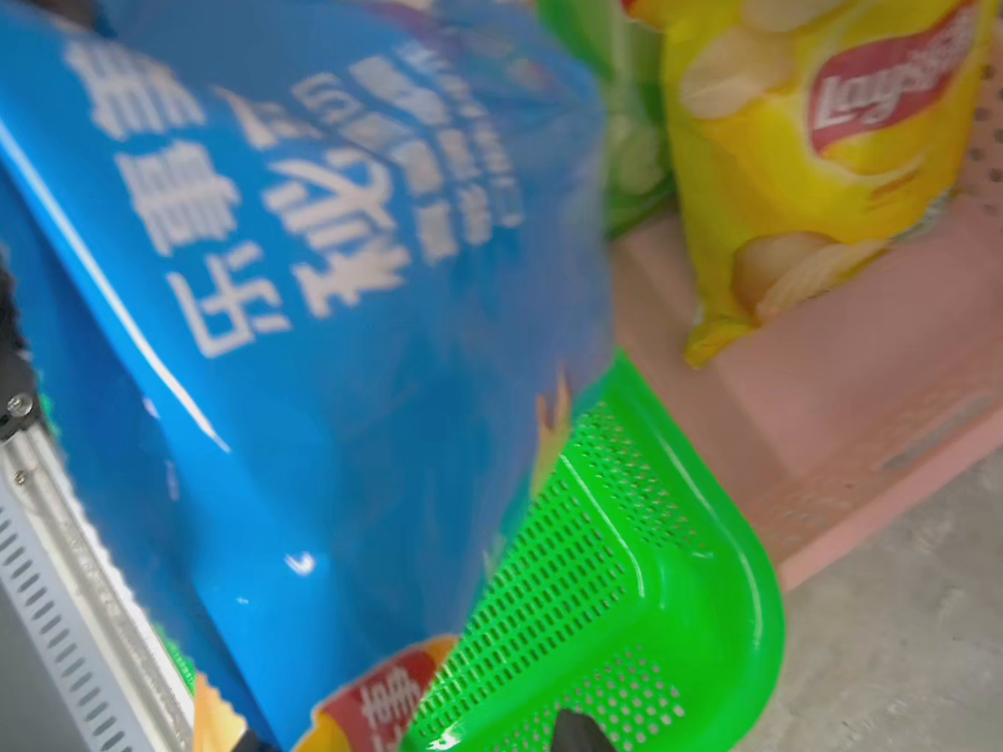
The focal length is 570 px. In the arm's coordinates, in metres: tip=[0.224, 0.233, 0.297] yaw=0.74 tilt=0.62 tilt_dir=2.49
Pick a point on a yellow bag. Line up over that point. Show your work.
Yellow bag: pixel (824, 19)
Spot straight below the gripper: (425, 738)
Gap right in the image ~ 0.147 m
Gap up in the image ~ 0.217 m
Image right, in the arm's axes = (cos(yaw), sin(yaw)) = (cos(0.74), sin(0.74)) = (0.738, 0.674)
Image up, in the arm's axes = (-sin(yaw), cos(yaw)) = (-0.674, 0.738)
Move = gap right * image right + gap up * image up = 0.147 * (0.738, 0.674) + 0.217 * (-0.674, 0.738) = (-0.038, 0.259) m
Target = tip + move = (0.224, 0.233) + (-0.038, 0.259) = (0.186, 0.492) m
Distance to move = sqrt((-0.038)**2 + 0.259**2) = 0.262 m
Lined up before moving (within 0.02 m)? 0.262 >= 0.02, so no
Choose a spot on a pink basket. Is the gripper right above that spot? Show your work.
Pink basket: pixel (865, 399)
Spot straight below the gripper: (425, 738)
Gap right in the image ~ 0.236 m
Gap up in the image ~ 0.096 m
Image right, in the arm's axes = (cos(yaw), sin(yaw)) = (cos(0.74), sin(0.74)) = (0.738, 0.674)
Image up, in the arm's axes = (-sin(yaw), cos(yaw)) = (-0.674, 0.738)
Move = gap right * image right + gap up * image up = 0.236 * (0.738, 0.674) + 0.096 * (-0.674, 0.738) = (0.109, 0.230) m
Target = tip + move = (0.224, 0.233) + (0.109, 0.230) = (0.333, 0.463) m
Distance to move = sqrt(0.109**2 + 0.230**2) = 0.255 m
Lined up (within 0.02 m)? 0.255 >= 0.02, so no
